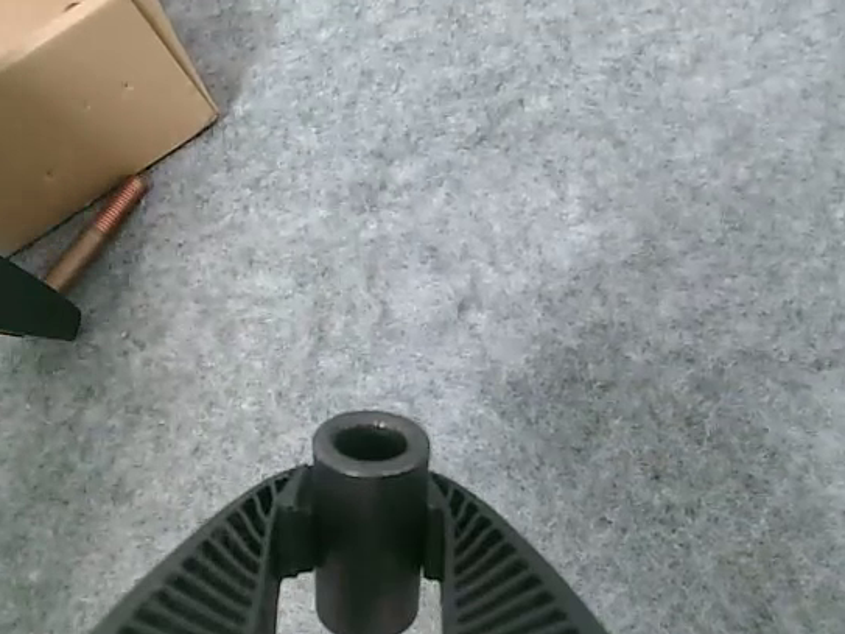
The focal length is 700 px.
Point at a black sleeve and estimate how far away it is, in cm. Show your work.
Position in the image: (369, 553)
Endpoints: (276, 527), (431, 527)
Apparent size = 431 - 276 = 155 px
Real size ≈ 2.6 cm
Distance from the camera = focal length × real size / apparent size = 700 × 2.6 / 155 = 11.7 cm
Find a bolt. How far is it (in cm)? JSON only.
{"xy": [97, 250], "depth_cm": 28.2}
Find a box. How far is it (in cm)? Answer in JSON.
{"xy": [38, 108], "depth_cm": 24.5}
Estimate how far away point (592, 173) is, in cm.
24.0
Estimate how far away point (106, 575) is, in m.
0.243
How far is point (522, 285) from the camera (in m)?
0.235
